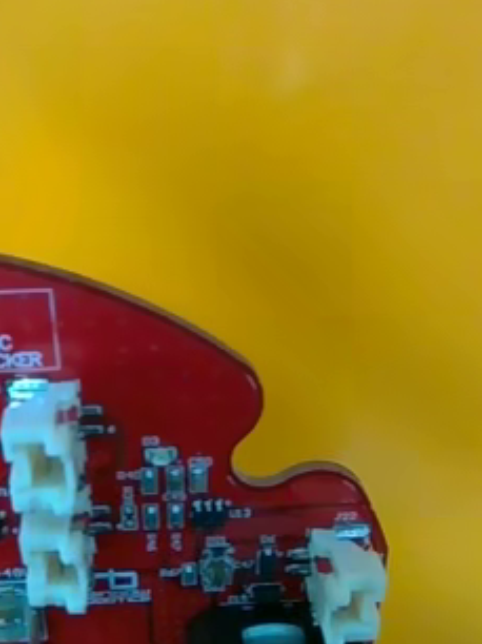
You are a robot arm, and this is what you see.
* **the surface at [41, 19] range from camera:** 12.6 centimeters
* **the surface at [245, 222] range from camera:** 13.7 centimeters
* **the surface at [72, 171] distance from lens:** 13.3 centimeters
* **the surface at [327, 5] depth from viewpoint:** 12.7 centimeters
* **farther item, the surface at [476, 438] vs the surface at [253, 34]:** the surface at [476, 438]
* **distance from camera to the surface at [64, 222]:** 13.6 centimeters
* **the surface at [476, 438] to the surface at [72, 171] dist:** 8.5 centimeters
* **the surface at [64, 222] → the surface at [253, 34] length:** 4.0 centimeters
